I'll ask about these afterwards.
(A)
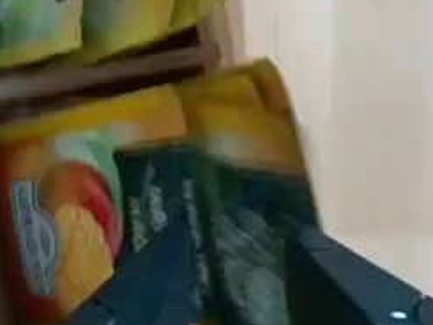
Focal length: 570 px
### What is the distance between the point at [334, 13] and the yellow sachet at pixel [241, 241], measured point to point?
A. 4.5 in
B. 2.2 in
A. 4.5 in

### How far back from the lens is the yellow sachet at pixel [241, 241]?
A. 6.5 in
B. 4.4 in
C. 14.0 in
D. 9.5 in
B. 4.4 in

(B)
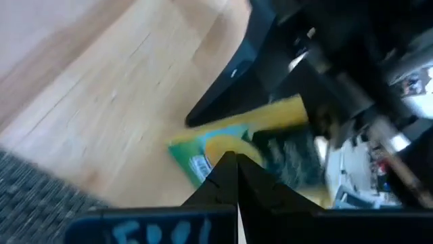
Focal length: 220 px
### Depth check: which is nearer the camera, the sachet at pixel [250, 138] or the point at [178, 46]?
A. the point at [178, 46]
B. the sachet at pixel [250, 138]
B. the sachet at pixel [250, 138]

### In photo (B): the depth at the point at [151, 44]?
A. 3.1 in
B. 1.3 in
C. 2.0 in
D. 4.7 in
D. 4.7 in

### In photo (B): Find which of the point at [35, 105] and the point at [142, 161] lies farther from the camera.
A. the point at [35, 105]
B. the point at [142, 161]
B. the point at [142, 161]

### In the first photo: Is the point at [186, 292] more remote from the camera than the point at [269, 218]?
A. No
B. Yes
A. No

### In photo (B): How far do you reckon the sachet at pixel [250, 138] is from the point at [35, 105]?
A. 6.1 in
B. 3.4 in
B. 3.4 in

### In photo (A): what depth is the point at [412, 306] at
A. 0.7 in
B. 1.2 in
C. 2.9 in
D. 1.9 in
C. 2.9 in

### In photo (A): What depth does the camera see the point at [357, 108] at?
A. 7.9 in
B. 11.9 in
A. 7.9 in

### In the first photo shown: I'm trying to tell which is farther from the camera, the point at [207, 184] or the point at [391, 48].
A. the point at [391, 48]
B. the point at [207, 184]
A. the point at [391, 48]

